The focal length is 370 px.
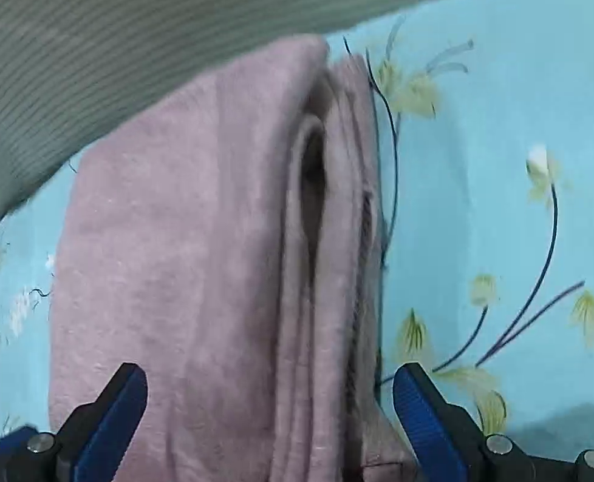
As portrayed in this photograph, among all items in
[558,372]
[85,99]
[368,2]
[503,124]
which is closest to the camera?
[558,372]

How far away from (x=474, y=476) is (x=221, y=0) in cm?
27.3

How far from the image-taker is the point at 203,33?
235 mm

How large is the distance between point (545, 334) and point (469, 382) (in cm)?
3.5

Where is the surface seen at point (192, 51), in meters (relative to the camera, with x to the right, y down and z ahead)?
(-0.076, -0.146, 0.250)

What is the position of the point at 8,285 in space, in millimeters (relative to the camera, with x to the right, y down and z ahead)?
(-369, 48, 372)

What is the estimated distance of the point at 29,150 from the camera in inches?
12.36

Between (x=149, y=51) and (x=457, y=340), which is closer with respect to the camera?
(x=457, y=340)

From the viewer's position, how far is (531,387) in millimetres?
110

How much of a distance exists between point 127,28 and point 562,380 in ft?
1.063

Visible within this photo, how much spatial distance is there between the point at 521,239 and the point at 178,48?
0.257 metres

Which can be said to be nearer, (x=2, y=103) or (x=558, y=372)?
(x=558, y=372)

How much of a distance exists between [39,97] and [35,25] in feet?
0.263

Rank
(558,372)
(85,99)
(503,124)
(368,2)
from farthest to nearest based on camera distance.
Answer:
(85,99) → (368,2) → (503,124) → (558,372)

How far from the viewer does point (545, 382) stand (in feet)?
0.353

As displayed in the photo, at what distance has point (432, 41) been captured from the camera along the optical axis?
0.640 feet

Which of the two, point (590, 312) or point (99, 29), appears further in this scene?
point (99, 29)

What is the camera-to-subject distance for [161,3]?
20.8 centimetres

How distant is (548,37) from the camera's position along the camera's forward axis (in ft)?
0.513

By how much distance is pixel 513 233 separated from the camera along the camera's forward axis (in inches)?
5.38

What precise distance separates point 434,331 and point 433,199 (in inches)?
2.34

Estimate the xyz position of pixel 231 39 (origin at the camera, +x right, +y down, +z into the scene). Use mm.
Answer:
(-45, -149, 241)

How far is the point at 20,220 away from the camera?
1.313 feet
